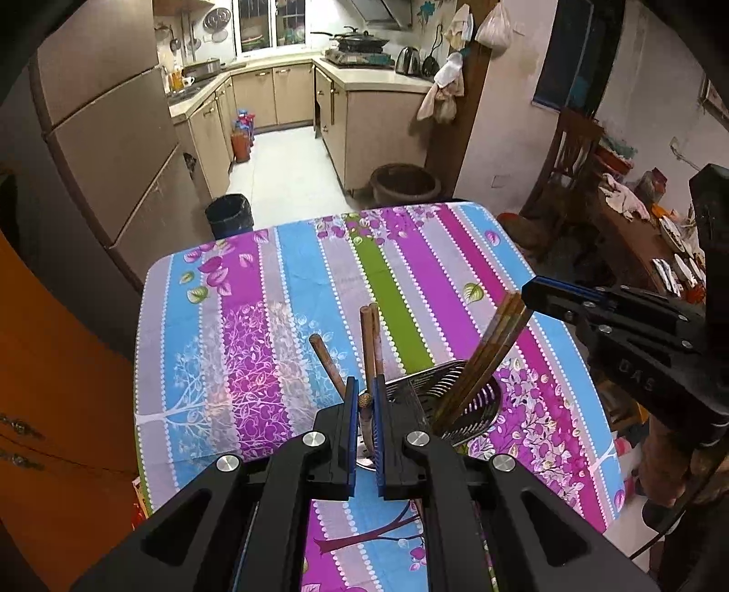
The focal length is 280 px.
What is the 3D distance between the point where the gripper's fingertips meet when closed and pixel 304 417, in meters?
0.255

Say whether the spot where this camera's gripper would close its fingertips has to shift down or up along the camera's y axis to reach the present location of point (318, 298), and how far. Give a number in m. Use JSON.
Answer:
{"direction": "up", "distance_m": 0.054}

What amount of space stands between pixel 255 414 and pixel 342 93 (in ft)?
4.967

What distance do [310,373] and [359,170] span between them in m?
1.501

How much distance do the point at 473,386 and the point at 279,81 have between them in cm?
292.3

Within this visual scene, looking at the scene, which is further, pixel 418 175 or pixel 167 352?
pixel 418 175

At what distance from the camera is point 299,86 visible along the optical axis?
2.002m

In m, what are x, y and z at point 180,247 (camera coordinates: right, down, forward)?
(-0.662, -0.227, 0.838)

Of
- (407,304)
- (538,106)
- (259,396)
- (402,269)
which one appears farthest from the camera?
(538,106)

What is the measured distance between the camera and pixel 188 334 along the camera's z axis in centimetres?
39.5

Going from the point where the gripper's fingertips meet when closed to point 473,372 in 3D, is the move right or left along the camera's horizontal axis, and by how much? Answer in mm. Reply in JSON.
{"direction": "right", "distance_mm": 102}

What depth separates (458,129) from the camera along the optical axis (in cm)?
117.8

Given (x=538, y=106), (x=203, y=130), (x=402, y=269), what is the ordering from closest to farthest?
(x=402, y=269), (x=538, y=106), (x=203, y=130)

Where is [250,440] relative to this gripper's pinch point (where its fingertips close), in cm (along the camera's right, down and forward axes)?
(-15.1, 13.9, 19.4)

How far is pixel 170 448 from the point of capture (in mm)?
299

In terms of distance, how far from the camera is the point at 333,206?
5.610 ft

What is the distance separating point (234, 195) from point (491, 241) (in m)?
1.350

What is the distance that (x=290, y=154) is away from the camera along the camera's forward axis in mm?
2105

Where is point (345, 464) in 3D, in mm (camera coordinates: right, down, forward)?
(-5, 46, 74)

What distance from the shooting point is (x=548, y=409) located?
364mm

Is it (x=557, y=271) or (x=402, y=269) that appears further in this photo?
(x=557, y=271)

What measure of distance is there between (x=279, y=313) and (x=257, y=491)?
37.8 cm

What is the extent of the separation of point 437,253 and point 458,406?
0.330 metres

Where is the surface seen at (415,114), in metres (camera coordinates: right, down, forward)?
(0.290, -1.092, 1.262)

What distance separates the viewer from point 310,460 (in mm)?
73

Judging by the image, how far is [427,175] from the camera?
145.7 cm

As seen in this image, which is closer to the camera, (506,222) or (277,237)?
(277,237)
